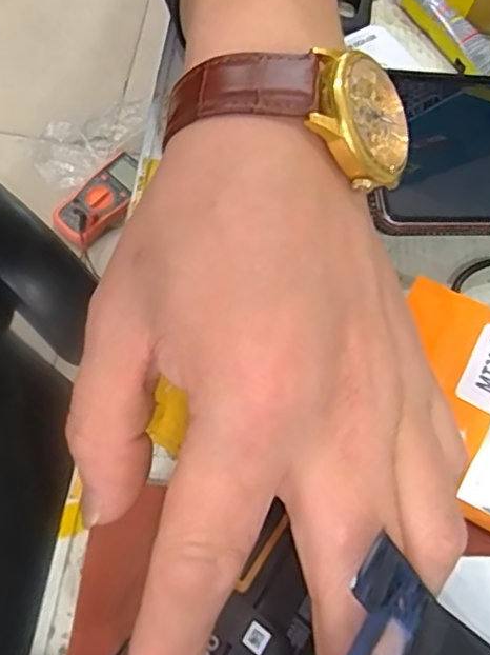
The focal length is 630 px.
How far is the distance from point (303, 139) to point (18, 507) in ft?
0.932

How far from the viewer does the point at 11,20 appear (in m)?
1.348

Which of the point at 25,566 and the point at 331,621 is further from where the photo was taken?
the point at 25,566

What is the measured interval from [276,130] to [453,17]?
22.1 cm

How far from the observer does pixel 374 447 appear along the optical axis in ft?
0.506

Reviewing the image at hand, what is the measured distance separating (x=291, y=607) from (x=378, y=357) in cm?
7.6

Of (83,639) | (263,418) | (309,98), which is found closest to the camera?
(263,418)

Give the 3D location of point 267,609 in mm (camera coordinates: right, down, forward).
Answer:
(6, 74, 187)

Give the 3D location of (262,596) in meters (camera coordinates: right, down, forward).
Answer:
(0.005, 0.071, 0.188)

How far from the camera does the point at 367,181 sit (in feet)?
0.559

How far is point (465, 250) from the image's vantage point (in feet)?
0.935

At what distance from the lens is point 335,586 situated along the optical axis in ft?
0.496

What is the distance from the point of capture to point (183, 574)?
15.1cm

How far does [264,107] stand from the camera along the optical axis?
0.527ft

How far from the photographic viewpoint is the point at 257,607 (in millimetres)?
187

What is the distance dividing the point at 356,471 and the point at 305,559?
2.4cm

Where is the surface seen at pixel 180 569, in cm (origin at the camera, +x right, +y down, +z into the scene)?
(-1.4, 5.1, 15.1)

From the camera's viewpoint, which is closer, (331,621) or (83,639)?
(331,621)

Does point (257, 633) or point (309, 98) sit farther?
point (257, 633)

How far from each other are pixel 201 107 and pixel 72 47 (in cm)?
130.8

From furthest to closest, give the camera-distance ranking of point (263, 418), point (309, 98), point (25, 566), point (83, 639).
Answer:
point (25, 566)
point (83, 639)
point (309, 98)
point (263, 418)

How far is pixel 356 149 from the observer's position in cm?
16.5

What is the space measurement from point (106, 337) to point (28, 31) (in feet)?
4.693
